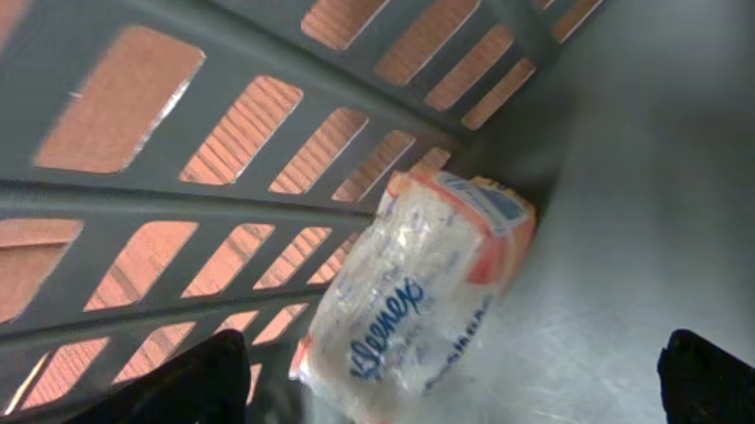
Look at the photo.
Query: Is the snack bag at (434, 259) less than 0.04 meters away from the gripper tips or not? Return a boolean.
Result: True
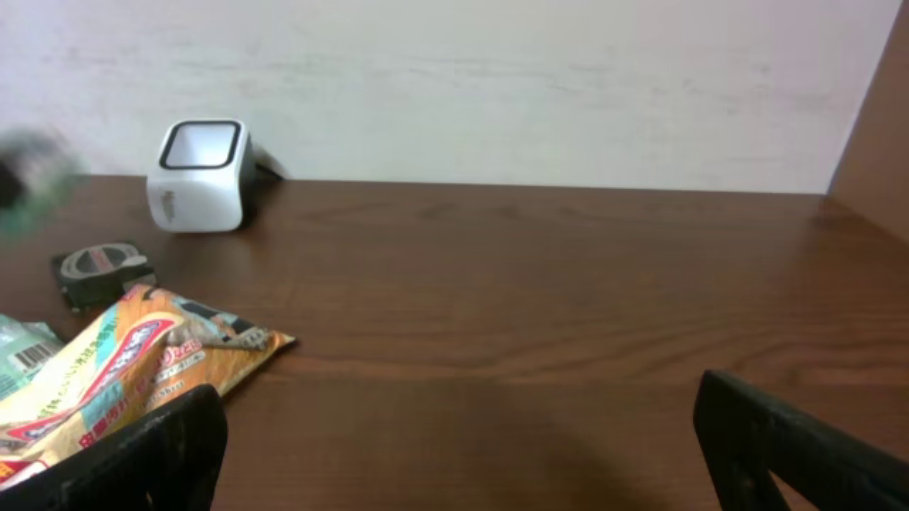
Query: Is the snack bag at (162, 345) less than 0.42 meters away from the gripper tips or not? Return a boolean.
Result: True
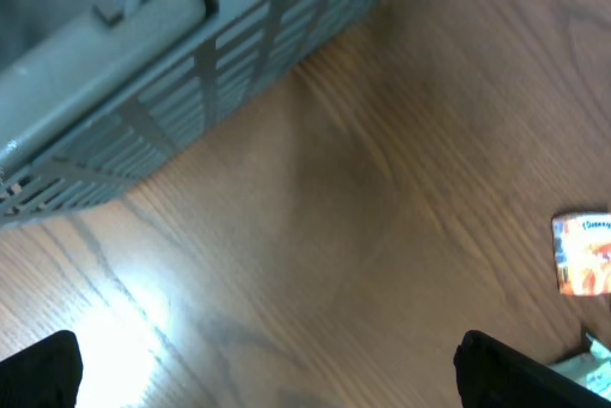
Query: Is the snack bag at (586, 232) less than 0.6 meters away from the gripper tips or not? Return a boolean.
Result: True
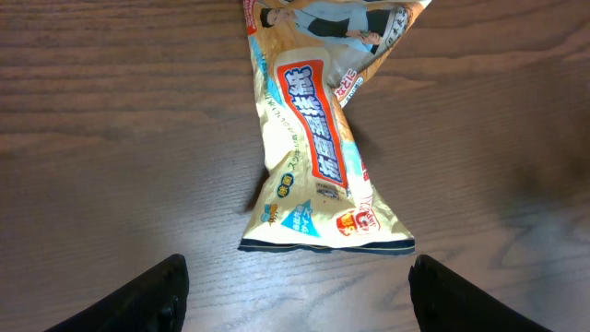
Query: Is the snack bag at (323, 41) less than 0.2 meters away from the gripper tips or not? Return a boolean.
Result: True
